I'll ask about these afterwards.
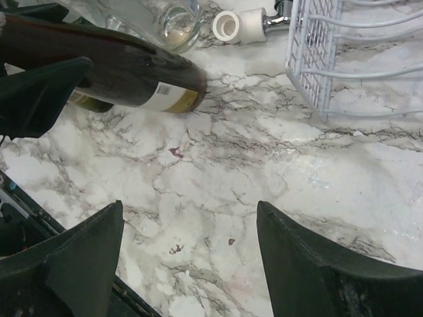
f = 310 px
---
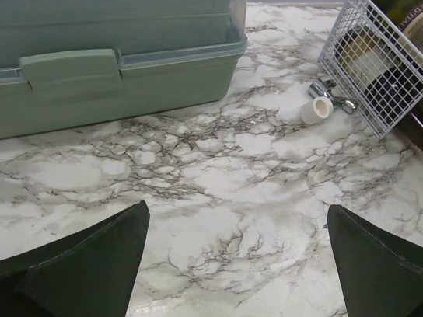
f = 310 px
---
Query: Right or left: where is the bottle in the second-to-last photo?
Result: Left.
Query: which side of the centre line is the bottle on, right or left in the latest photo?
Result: Right.
